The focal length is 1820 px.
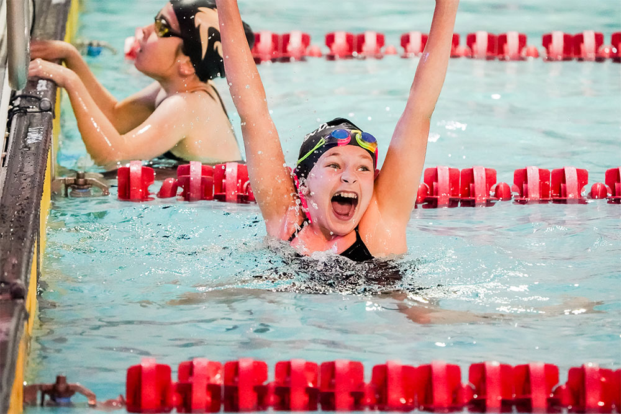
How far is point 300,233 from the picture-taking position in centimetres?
701

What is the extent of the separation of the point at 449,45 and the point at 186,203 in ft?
9.79

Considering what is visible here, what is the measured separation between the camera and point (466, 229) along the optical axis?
8.74m

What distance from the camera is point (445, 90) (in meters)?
13.2

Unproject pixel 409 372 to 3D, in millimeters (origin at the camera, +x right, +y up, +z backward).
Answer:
(302, -506, -5562)

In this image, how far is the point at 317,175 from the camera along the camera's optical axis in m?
6.77

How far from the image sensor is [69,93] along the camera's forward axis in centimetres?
892

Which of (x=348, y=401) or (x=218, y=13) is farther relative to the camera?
(x=218, y=13)

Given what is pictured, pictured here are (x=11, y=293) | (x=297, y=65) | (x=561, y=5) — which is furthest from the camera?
(x=561, y=5)

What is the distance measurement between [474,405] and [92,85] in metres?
4.86

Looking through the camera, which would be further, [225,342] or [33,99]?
[33,99]

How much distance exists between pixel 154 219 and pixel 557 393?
3529 millimetres

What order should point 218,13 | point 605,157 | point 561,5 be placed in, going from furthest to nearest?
point 561,5, point 605,157, point 218,13

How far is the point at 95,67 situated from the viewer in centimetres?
1398

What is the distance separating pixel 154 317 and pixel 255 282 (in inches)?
26.2

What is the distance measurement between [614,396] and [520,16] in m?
12.2

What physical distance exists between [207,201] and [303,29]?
726cm

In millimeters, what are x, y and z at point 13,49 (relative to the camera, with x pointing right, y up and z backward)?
(-883, 469, -5422)

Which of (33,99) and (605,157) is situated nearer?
(33,99)

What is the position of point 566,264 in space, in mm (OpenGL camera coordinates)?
(1088, -243, -7770)

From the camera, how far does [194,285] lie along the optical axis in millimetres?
7043

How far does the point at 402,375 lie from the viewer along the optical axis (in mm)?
5547

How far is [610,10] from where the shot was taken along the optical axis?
57.9 feet
